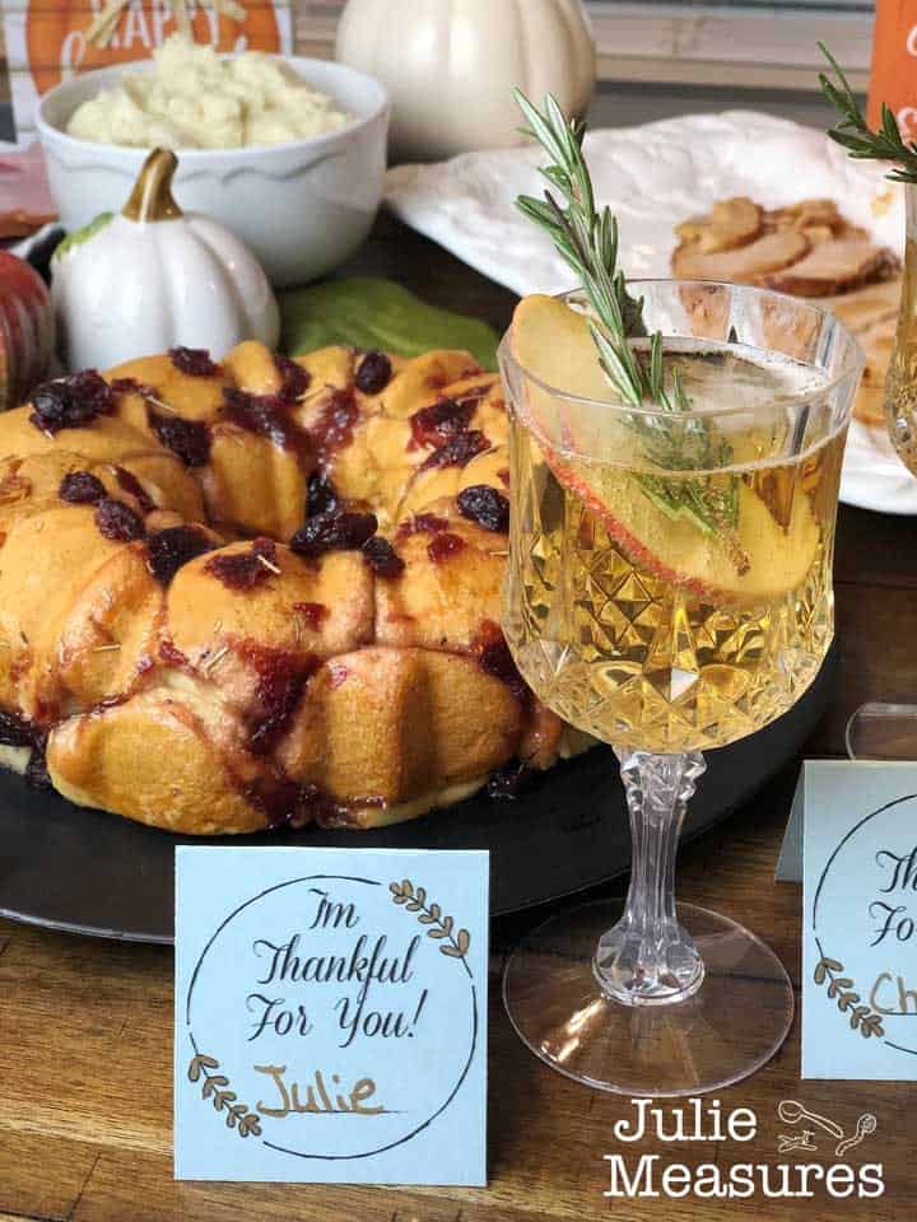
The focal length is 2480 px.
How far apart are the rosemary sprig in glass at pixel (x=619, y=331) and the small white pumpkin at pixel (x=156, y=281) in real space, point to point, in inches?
I'd say 12.8 in.
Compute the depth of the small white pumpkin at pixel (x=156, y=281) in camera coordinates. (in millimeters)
836 mm or so.
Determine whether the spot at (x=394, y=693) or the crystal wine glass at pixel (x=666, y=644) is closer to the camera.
The crystal wine glass at pixel (x=666, y=644), I think.
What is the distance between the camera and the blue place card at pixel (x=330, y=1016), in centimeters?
It's roughly 57.1 cm from the lens.
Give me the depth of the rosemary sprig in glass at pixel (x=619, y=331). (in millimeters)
Depth: 545 mm.
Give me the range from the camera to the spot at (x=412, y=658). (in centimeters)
65.2 cm from the camera.
